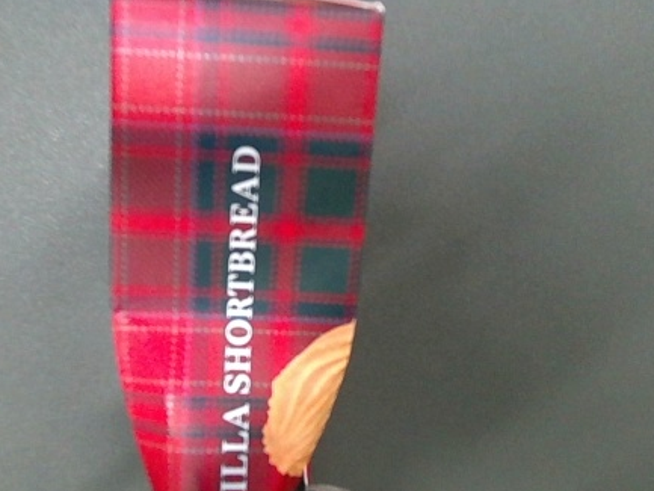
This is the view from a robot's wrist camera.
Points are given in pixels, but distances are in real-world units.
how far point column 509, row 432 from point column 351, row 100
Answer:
approx 17.6cm
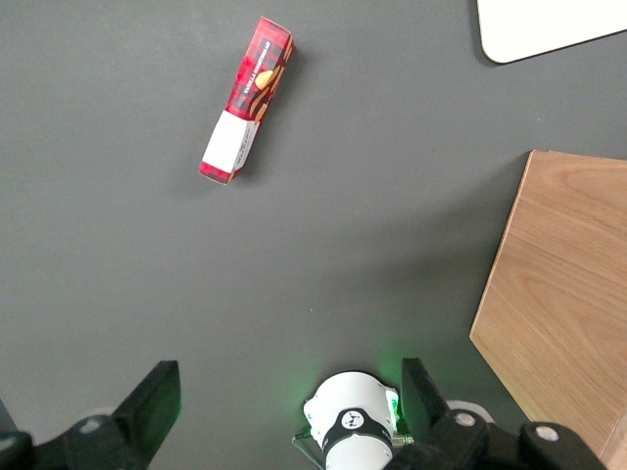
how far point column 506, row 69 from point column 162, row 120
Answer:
approx 53.0cm
